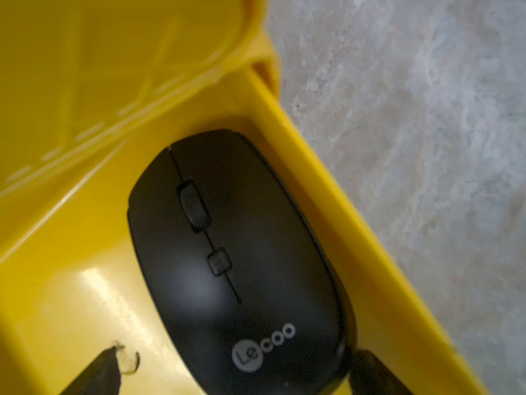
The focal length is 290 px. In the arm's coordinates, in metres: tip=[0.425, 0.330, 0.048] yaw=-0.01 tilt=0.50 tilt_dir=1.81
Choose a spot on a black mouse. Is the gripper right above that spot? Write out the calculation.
Black mouse: at (246, 289)
Going straight down, the gripper lands at: (247, 367)
Gap right in the image ≈ 0.000 m
Gap up in the image ≈ 0.024 m
Image right, in the arm's axes = (cos(yaw), sin(yaw)) = (cos(-0.01), sin(-0.01)) = (1.000, -0.010)
Image up, in the arm's axes = (-sin(yaw), cos(yaw)) = (0.010, 1.000)
Move = gap right × image right + gap up × image up = 0.000 × (1.000, -0.010) + 0.024 × (0.010, 1.000) = (0.000, 0.024) m
New position = tip + move = (0.425, 0.330) + (0.000, 0.024) = (0.425, 0.354) m
Distance to move = √(0.000² + 0.024²) = 0.024 m
Lined up (within 0.02 m)? 0.024 ≥ 0.02, so no
